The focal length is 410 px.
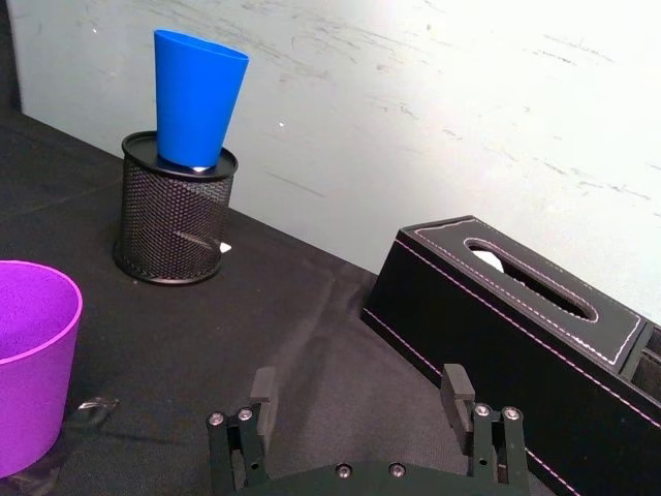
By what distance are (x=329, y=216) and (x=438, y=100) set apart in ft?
0.876

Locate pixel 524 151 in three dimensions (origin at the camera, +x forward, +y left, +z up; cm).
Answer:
(58.8, -28.3, 14.2)

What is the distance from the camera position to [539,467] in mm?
279

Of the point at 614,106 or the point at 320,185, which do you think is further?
the point at 320,185

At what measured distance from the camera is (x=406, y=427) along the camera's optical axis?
0.281 metres

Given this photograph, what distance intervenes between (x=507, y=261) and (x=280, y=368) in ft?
0.699

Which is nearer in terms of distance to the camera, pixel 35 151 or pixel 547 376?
pixel 547 376

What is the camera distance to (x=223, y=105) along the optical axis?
0.283 metres

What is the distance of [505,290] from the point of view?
289mm

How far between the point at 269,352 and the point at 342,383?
0.058 meters

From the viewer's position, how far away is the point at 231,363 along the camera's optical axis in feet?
0.922

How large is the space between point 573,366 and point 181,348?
256 mm

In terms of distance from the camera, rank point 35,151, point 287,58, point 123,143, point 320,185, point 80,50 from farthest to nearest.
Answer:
point 80,50 → point 320,185 → point 287,58 → point 35,151 → point 123,143

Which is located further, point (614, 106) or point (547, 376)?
point (614, 106)

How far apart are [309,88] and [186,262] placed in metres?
0.443

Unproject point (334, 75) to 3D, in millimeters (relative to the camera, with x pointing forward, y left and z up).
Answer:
(642, -7, 274)

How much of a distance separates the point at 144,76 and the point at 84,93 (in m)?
0.166

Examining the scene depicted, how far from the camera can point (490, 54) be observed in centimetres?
55.7

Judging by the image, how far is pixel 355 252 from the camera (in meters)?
0.753

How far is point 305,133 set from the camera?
69.5 cm

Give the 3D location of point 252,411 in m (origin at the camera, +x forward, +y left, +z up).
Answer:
(0.142, 0.027, -0.057)

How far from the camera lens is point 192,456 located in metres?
0.218

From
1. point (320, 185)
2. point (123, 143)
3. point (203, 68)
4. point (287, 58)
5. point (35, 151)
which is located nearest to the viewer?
point (203, 68)
